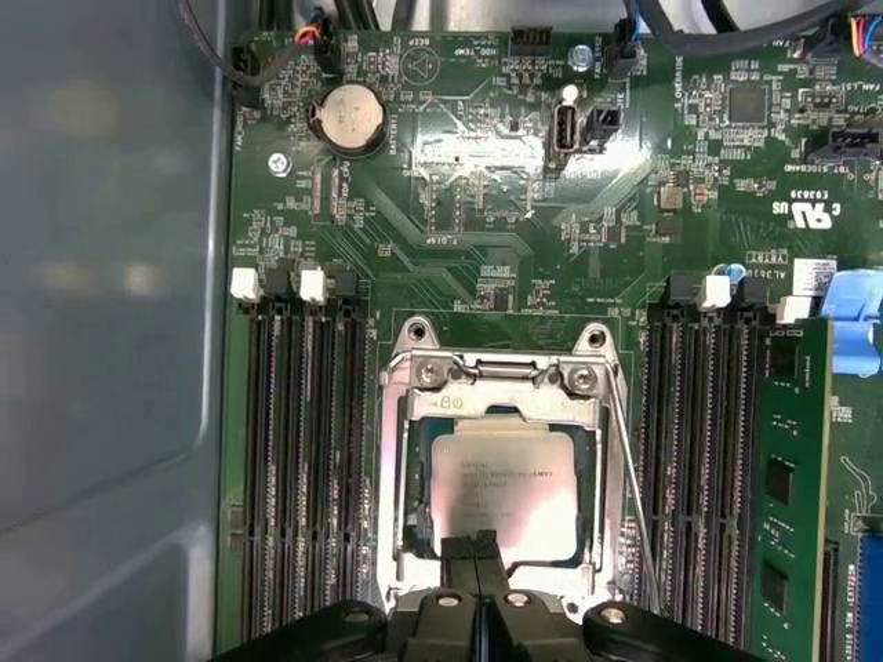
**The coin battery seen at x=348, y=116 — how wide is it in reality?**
2.4 centimetres

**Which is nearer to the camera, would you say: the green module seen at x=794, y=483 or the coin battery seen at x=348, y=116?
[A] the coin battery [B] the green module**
B

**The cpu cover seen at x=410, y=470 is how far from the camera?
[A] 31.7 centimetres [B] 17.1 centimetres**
B

